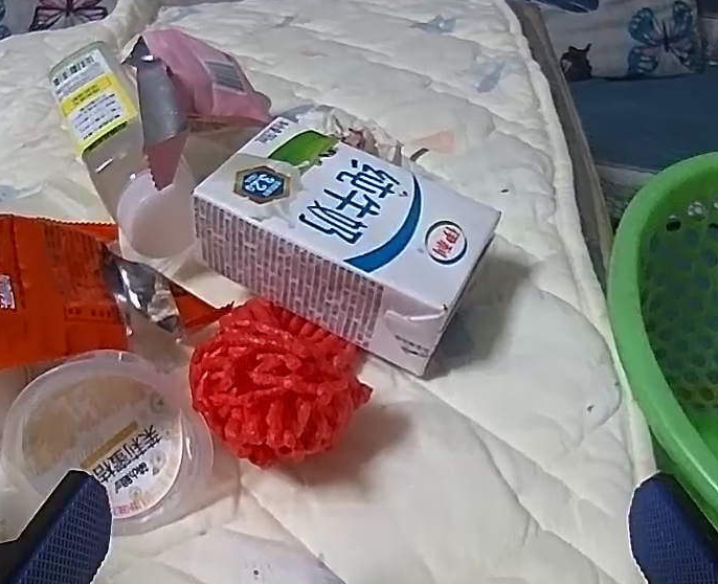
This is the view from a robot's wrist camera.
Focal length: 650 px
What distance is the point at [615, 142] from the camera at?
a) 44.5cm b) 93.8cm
b
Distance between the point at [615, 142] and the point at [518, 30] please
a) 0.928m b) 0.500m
b
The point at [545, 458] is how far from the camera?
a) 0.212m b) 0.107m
a
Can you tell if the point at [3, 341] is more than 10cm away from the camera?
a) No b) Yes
b
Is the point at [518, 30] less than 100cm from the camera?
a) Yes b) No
a
